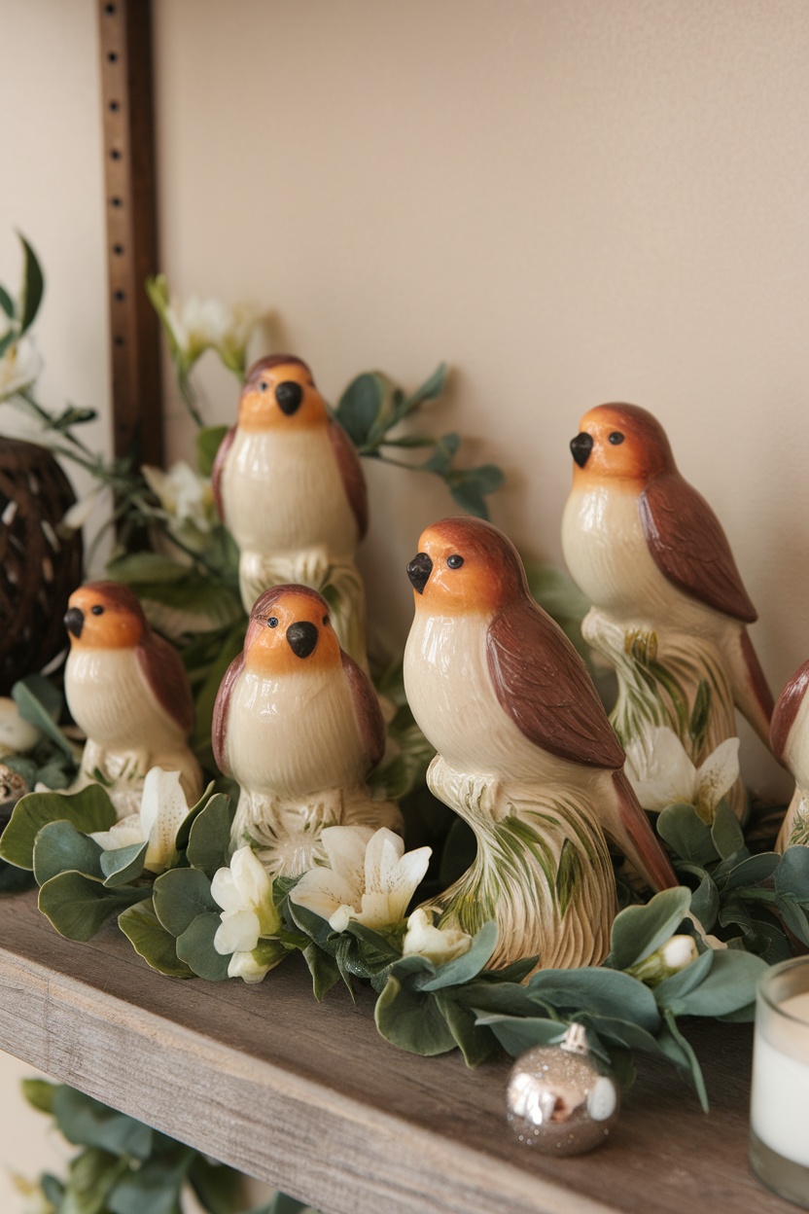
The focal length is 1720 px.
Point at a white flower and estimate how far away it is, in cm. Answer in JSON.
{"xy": [244, 914], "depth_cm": 66.7}
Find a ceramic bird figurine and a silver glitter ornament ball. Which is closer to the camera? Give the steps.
Ceramic bird figurine: at (517, 755), depth ≈ 64.1 cm
Silver glitter ornament ball: at (562, 1097), depth ≈ 56.6 cm
Compare the depths: 56.6 < 64.1
Closer: silver glitter ornament ball
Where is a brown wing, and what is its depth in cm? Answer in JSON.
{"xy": [548, 687], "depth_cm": 63.5}
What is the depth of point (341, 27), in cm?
90.9
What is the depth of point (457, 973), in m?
0.625
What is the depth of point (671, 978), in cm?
60.8
